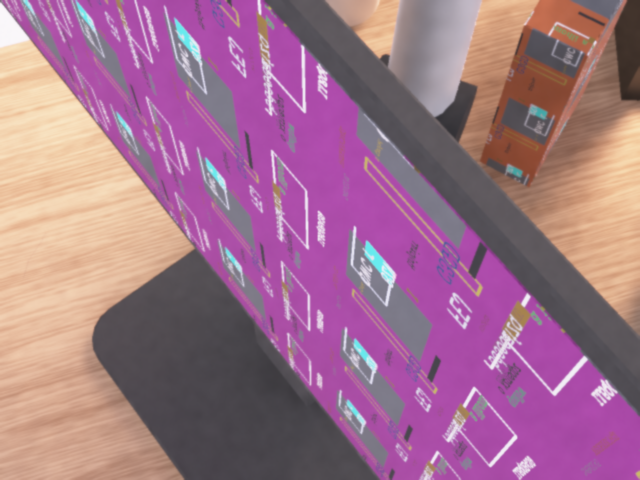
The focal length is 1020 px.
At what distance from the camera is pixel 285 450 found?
2.152 ft

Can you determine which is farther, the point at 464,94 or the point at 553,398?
the point at 464,94

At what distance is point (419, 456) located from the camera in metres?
0.411

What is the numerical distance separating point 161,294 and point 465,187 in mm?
503

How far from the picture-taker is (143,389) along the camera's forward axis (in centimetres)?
67.1

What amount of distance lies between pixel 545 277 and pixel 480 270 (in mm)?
25

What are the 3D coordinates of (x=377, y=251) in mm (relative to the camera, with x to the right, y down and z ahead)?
(16, 3, 289)

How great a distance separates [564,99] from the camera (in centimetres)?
62.5

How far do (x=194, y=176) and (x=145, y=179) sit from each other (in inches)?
5.50

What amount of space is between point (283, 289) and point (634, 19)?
426 mm

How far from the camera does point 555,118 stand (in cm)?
64.7

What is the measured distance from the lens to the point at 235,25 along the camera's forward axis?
27.3 centimetres

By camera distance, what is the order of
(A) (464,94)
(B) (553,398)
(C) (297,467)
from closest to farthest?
1. (B) (553,398)
2. (A) (464,94)
3. (C) (297,467)

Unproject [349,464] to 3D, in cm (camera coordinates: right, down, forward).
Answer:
(1.9, 14.4, 65.3)

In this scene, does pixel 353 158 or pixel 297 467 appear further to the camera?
pixel 297 467

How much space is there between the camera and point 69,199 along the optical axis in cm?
73.4

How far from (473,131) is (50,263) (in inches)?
12.64

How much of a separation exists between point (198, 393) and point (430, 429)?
0.328 m

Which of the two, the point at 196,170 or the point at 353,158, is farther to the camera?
the point at 196,170

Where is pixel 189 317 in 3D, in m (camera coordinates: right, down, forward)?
(-0.088, 0.052, 0.690)

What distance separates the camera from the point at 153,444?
66.7cm

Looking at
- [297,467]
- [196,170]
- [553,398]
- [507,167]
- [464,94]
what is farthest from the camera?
[507,167]

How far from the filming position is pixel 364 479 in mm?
649
